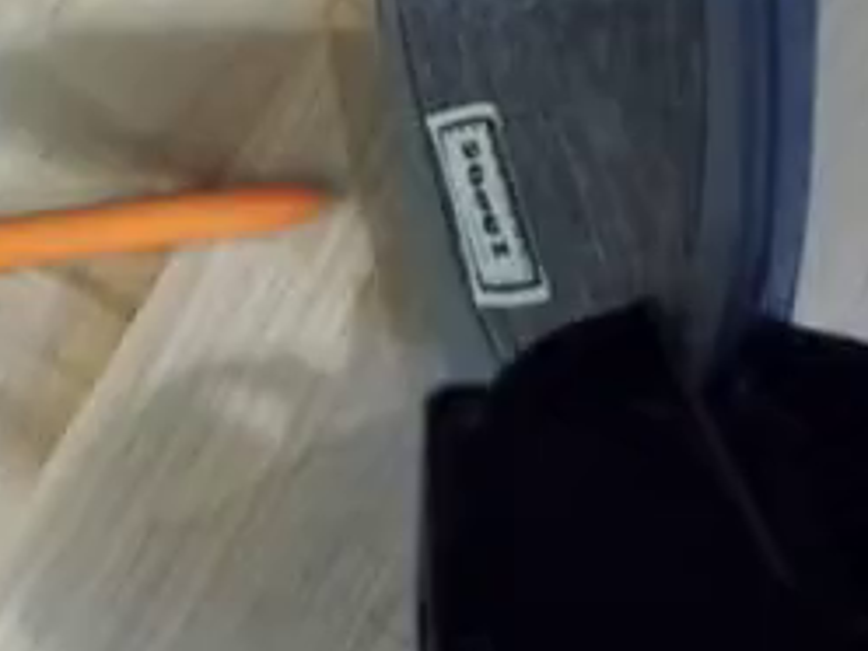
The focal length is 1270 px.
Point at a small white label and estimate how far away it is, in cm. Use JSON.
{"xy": [467, 131], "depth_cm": 22.2}
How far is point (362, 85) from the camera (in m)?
0.270
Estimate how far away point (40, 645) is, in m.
0.267
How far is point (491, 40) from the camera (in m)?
0.216
